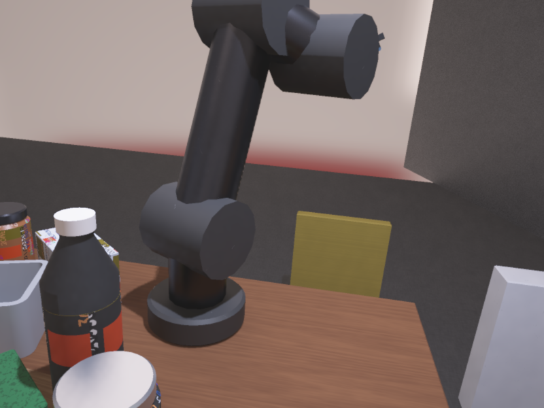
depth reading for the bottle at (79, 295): 31.7 cm
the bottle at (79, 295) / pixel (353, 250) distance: 126.6 cm
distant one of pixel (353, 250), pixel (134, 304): Pixel (353, 250)
